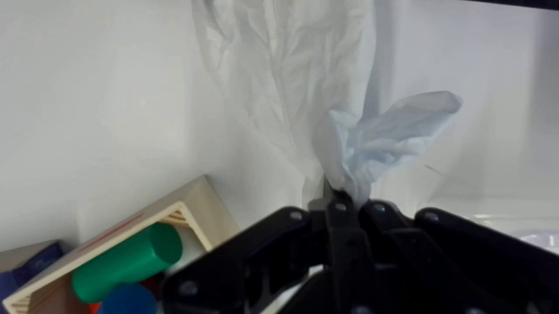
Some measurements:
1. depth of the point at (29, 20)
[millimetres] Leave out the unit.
228
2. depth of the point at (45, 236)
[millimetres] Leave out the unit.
260
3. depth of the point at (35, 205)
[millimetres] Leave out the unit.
255
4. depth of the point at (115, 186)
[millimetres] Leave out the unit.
253
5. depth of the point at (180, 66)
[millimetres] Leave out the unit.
236
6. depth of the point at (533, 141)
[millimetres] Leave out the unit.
256
